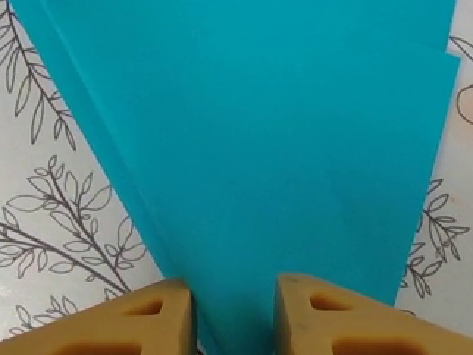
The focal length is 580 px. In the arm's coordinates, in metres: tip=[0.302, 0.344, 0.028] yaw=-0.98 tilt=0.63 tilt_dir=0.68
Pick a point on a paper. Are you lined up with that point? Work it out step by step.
Paper: at (290, 38)
Where the gripper would land if lowered straight down: (238, 296)
Gap right in the picture ≈ 0.010 m
Gap up in the picture ≈ 0.047 m
Picture right, in the arm's axes = (cos(yaw), sin(yaw)) = (cos(-0.98), sin(-0.98)) = (0.557, -0.830)
Picture up, in the arm's axes = (-sin(yaw), cos(yaw)) = (0.830, 0.557)
Move = gap right * picture right + gap up * picture up = 0.010 * (0.557, -0.830) + 0.047 * (0.830, 0.557) = (0.045, 0.018) m
Goal = tip + move = (0.302, 0.344) + (0.045, 0.018) = (0.347, 0.362) m
Length of the move = sqrt(0.045^2 + 0.018^2) = 0.048 m
Lined up (within 0.02 m)? 0.048 >= 0.02, so no
